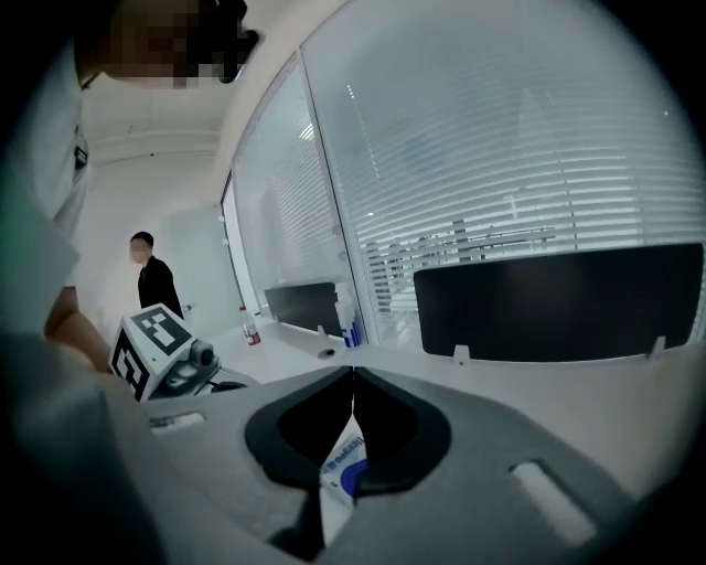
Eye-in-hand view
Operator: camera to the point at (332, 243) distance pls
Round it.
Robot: In camera coordinates, the point at (332, 243) has a depth of 59 centimetres.
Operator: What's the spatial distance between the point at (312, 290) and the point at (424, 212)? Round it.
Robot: The 3D distance between the point at (312, 290) and the point at (424, 212) comes to 51 centimetres.
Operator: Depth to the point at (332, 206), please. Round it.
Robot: In this image, the depth of the point at (332, 206) is roughly 54 centimetres.
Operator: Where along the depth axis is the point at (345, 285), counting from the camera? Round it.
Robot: The depth of the point at (345, 285) is 56 centimetres.
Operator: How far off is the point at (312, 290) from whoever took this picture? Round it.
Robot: The depth of the point at (312, 290) is 69 centimetres.
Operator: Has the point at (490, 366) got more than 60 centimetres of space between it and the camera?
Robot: No
